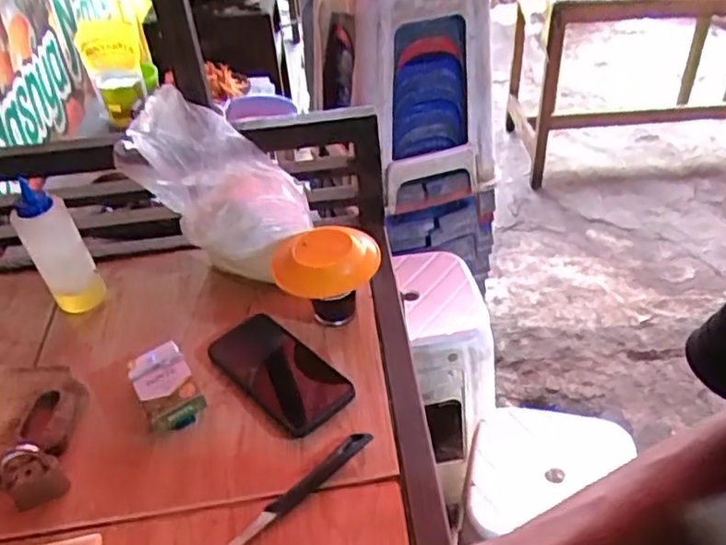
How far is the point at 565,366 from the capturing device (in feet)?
6.336

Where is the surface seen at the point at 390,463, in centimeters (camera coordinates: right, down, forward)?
(2.7, 18.1, 64.0)

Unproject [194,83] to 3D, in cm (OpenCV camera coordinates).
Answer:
(-19.7, -22.1, 79.5)

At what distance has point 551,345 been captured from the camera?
6.650 ft

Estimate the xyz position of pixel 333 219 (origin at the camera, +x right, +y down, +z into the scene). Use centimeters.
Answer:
(-4.2, -7.5, 95.8)

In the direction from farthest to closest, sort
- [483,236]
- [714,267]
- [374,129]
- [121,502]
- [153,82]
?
[714,267], [153,82], [483,236], [374,129], [121,502]

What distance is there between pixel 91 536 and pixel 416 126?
1.027m

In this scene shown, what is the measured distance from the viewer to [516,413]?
1.210 meters

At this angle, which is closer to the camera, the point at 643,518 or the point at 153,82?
the point at 643,518

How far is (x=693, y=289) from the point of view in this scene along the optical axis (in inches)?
84.12

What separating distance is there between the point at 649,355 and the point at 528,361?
0.349m

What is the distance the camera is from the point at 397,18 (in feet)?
4.193

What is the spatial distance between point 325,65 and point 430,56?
1.505ft

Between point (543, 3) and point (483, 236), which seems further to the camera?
point (543, 3)

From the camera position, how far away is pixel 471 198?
1.518 m

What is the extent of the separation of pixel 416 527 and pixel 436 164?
3.127 ft

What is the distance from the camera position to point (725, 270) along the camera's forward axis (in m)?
2.193

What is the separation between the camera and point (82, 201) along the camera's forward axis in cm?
88.5

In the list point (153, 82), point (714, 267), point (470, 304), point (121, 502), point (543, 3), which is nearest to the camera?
point (121, 502)

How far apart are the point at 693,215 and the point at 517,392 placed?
129.6 centimetres

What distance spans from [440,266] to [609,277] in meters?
1.118

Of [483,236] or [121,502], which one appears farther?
[483,236]

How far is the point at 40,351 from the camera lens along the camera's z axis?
802 millimetres
